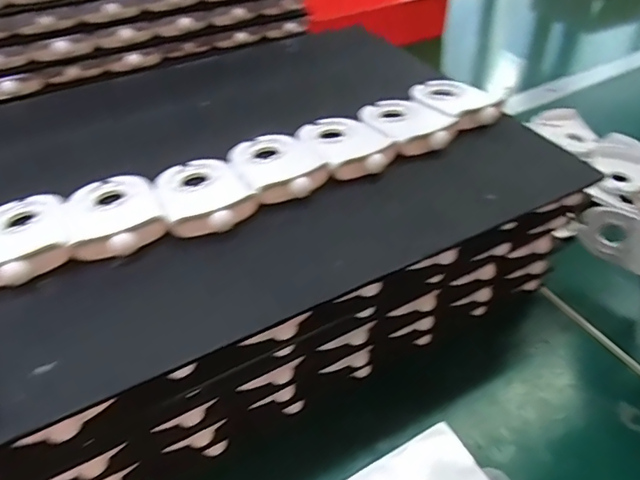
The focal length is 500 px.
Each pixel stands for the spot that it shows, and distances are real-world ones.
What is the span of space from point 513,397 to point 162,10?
49.9cm

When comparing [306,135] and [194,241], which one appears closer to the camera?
[194,241]

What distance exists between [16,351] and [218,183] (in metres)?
0.159

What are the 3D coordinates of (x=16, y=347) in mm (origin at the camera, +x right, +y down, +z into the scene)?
(-161, 57, 273)

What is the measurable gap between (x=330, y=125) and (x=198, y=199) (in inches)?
5.40

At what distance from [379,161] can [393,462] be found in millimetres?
211

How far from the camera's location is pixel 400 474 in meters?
0.327

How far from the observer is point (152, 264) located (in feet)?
1.029

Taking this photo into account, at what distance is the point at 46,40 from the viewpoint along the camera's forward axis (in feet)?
1.641

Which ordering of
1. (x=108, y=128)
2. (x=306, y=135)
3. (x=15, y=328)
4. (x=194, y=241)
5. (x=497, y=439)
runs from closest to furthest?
(x=15, y=328) < (x=194, y=241) < (x=497, y=439) < (x=306, y=135) < (x=108, y=128)

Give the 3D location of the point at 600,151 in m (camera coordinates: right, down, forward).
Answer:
(0.347, -0.110, 0.596)

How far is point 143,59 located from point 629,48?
2.271 meters

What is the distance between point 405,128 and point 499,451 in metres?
0.257

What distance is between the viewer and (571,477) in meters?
0.337

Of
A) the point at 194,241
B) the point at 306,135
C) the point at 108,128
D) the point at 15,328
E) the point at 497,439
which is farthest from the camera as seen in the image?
the point at 108,128

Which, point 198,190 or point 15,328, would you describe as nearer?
point 15,328

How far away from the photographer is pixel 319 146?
38.9 centimetres

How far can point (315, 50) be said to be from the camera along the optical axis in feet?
1.834

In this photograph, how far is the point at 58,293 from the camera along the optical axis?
300mm

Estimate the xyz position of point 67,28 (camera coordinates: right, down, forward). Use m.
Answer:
(-0.249, -0.208, 0.504)

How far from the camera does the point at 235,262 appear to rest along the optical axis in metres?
0.316

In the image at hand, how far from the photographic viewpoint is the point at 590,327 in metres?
0.426

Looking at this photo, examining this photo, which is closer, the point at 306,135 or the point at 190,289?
the point at 190,289
